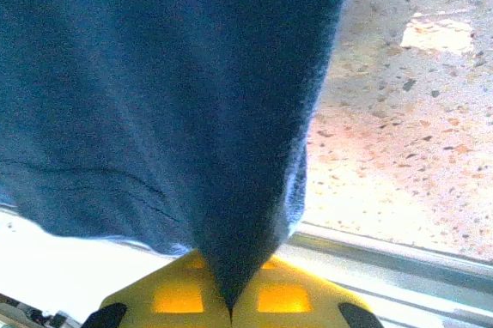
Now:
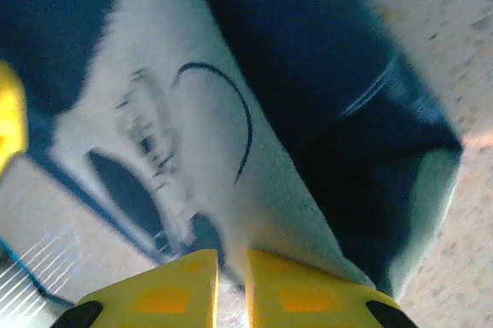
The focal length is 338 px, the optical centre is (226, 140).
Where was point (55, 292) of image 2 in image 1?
out of view
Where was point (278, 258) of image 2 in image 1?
on the gripper
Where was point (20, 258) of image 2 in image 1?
out of view
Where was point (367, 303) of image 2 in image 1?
on the gripper
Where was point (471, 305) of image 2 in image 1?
out of view
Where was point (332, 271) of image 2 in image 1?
on the gripper
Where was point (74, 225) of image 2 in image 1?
out of view
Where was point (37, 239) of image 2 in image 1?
out of view
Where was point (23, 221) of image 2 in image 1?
out of view
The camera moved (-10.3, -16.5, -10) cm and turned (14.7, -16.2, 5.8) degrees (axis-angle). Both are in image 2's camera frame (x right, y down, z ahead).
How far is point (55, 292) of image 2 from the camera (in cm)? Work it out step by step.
Match in image 1: out of view, so can't triangulate
Depth ≈ 59.4 cm
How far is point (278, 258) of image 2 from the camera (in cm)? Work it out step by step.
Match in image 1: it moves with the camera, so can't triangulate
Depth ≈ 8.3 cm
